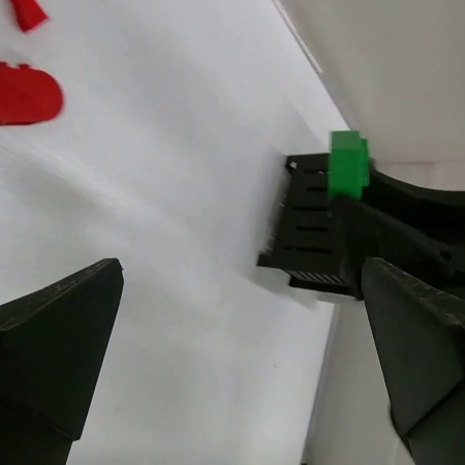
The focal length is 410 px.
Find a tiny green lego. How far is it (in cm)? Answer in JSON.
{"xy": [349, 149], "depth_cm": 25.3}
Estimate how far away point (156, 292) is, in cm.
44.4
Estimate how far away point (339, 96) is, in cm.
82.0
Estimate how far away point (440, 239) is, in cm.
29.3
